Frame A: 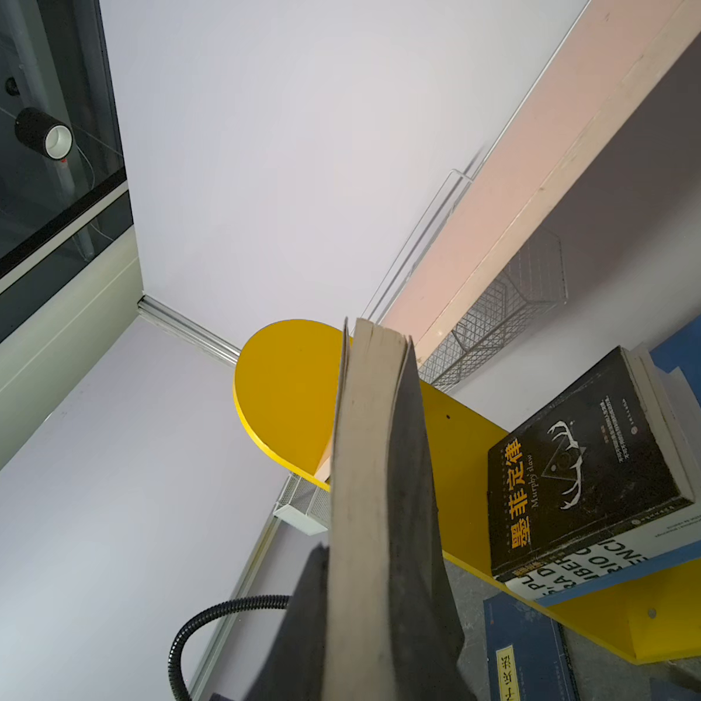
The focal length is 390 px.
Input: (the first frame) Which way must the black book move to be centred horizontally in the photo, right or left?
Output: left
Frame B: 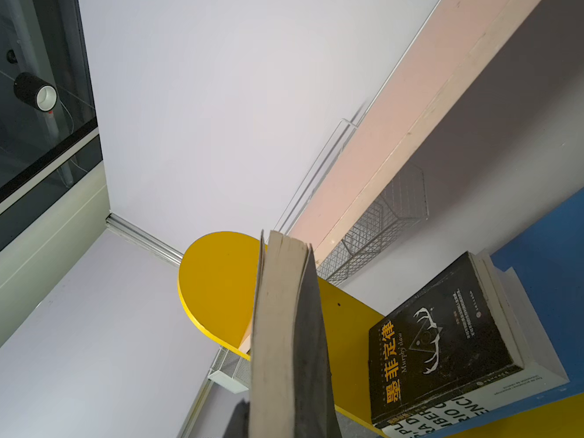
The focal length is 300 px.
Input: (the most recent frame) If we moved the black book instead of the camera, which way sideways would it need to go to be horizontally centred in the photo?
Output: left
